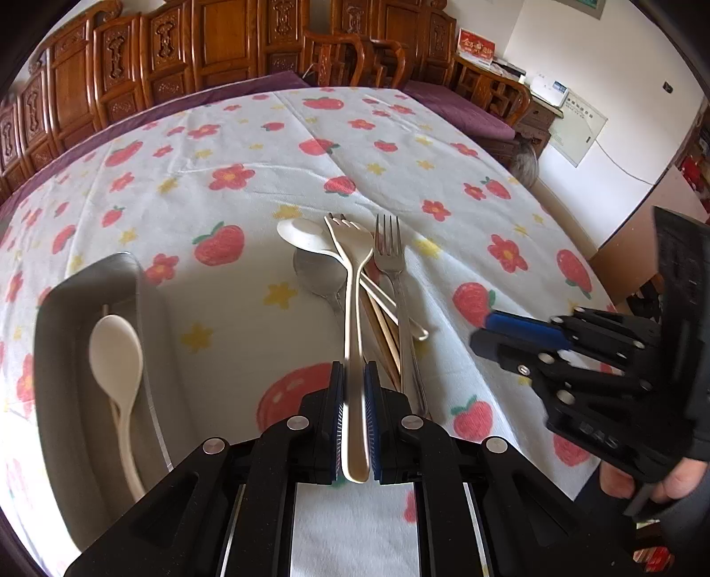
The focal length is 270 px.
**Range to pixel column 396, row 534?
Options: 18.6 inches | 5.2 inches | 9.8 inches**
5.2 inches

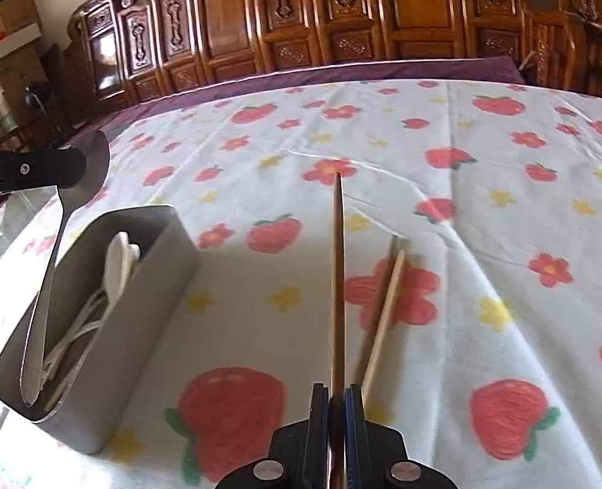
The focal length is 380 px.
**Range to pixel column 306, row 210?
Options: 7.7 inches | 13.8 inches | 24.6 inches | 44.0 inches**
13.8 inches

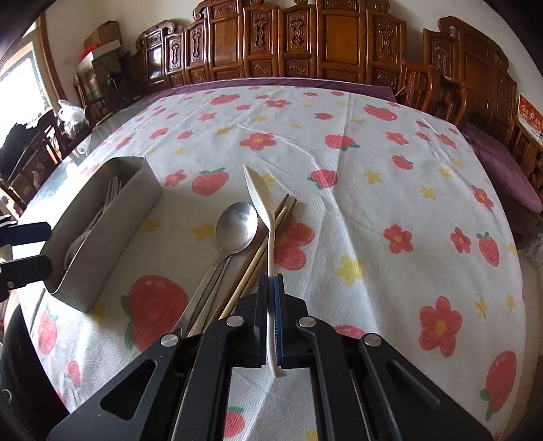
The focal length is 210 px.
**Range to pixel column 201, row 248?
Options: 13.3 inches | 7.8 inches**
7.8 inches

